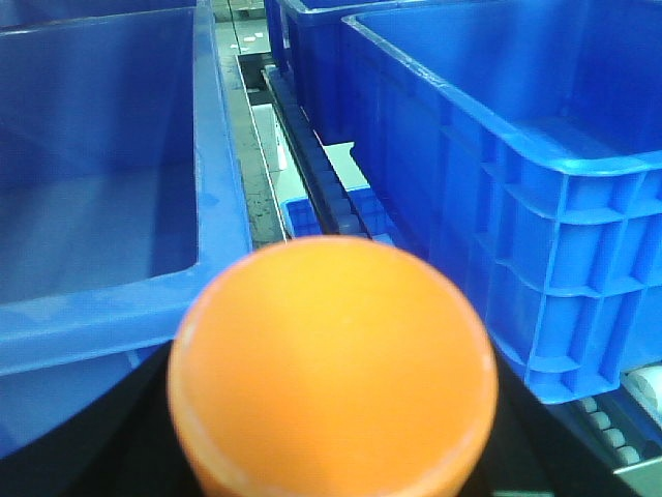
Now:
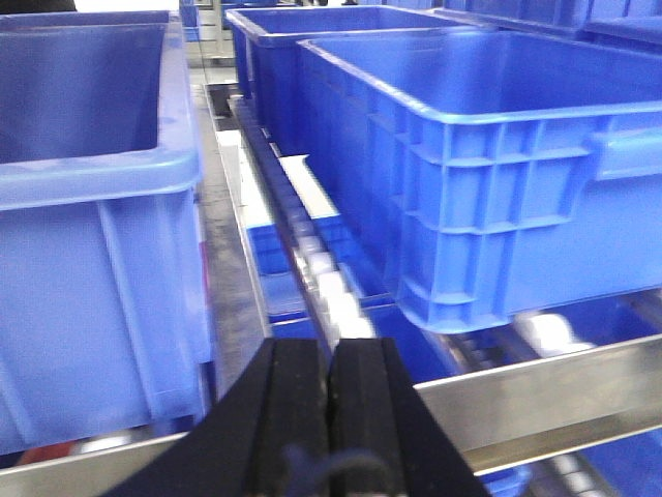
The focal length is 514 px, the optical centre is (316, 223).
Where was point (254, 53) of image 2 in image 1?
[292, 28]
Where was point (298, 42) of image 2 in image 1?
[343, 20]
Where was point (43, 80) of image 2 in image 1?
[63, 81]
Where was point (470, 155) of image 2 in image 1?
[589, 207]
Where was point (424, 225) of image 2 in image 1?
[521, 280]
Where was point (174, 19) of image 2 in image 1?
[202, 2]
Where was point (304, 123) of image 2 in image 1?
[351, 111]
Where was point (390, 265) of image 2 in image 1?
hidden
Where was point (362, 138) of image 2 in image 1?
[429, 150]
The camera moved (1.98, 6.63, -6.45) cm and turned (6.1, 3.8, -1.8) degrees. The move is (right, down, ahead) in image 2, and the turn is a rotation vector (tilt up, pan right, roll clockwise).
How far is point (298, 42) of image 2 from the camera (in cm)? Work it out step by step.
In image 1: (343, 20)
Lens distortion: small
With the camera's turn undone = (343, 20) rotated by (-6.1, -3.8, 1.8) degrees = (314, 82)
Shift in y = 82 - 42 = 40 px
Pixels from centre = 82 - 223 = -141 px
Depth = (focal length * move down - pixels from centre * move ahead) / shift = (514 * 6.63 - (-141) * (-6.45)) / 40 = (3407.82 - 909.45) / 40 = 2498.37 / 40 = 62.5 cm
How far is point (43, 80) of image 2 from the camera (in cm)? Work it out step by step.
In image 1: (63, 81)
Lens distortion: small
With the camera's turn undone = (63, 81) rotated by (-6.1, -3.8, 1.8) degrees = (30, 126)
Shift in y = 126 - 80 = 46 px
Pixels from centre = 126 - 223 = -97 px
Depth = (focal length * move down - pixels from centre * move ahead) / shift = (514 * 6.63 - (-97) * (-6.45)) / 46 = (3407.82 - 625.65) / 46 = 2782.17 / 46 = 60.5 cm
